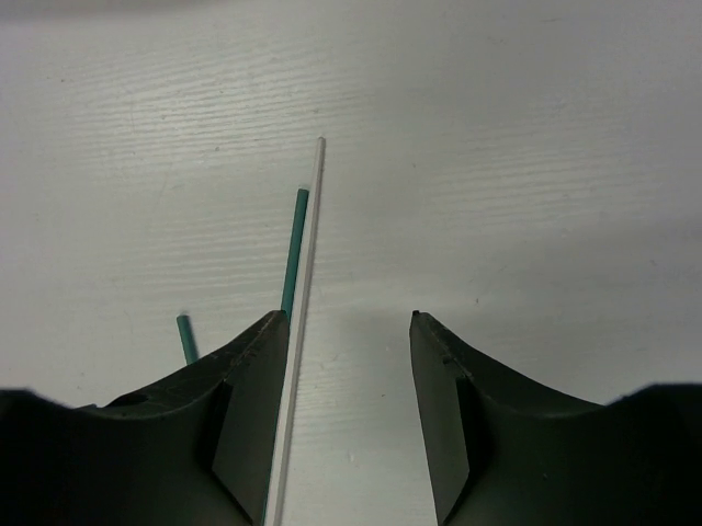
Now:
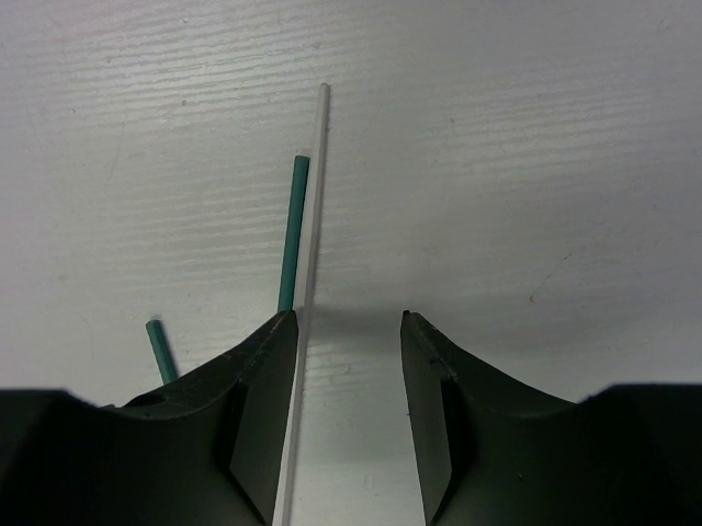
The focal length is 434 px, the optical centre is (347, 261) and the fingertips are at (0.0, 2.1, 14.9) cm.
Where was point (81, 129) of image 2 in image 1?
[138, 167]
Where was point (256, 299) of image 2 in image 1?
[264, 298]
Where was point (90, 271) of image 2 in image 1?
[135, 275]
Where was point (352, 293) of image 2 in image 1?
[339, 295]
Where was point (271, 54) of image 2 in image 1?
[283, 115]
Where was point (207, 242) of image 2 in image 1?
[229, 253]
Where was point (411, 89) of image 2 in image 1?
[385, 142]
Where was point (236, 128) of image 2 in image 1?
[254, 168]
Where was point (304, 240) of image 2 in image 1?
[303, 253]
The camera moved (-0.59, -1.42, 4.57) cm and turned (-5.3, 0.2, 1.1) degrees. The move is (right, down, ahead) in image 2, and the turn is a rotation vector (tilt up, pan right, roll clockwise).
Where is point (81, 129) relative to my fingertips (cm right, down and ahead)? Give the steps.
Match in image 1: (138, 167)
Lens distortion: small
With the camera's turn undone = (138, 167) rotated by (5.3, -0.2, -1.1) degrees = (129, 128)
Shift in x = 129 − 81 = 48 px
Pixels from centre = 129 − 347 = -218 px
Depth = (focal length × move right − pixels from centre × move ahead) / shift = (434 × (-0.59) − (-218) × 4.57) / 48 = (-256.06 − (-996.26)) / 48 = 740.2 / 48 = 15.4 cm
Right of the camera ≈ -9.6 cm
Down from the camera ≈ -4.7 cm
Offset = (right, down, depth) − fingertips = (-9.6, -4.7, 15.4) − (0.0, 2.1, 14.9) = (-9.6, -6.8, 0.5) cm
Between the fingers? no
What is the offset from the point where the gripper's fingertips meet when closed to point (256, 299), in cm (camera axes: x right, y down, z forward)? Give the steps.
Match in image 1: (264, 298)
Lens distortion: small
With the camera's turn undone = (264, 298) rotated by (5.3, -0.2, -1.1) degrees = (263, 259)
Shift in y = 259 − 299 = -40 px
Pixels from centre = 259 − 261 = -2 px
Depth = (focal length × move down − pixels from centre × move ahead) / shift = (434 × (-1.42) − (-2) × 4.57) / (-40) = (-616.28 − (-9.14)) / (-40) = -607.14 / (-40) = 15.2 cm
Right of the camera = (x − centre x) × depth / focal length = (256 − 347) × 15.2 / 434 = -3.2 cm
Down from the camera = (y − centre y) × depth / focal length = (299 − 261) × 15.2 / 434 = 1.3 cm
Offset = (right, down, depth) − fingertips = (-3.2, 1.3, 15.2) − (0.0, 2.1, 14.9) = (-3.2, -0.8, 0.3) cm
Between the fingers? maybe
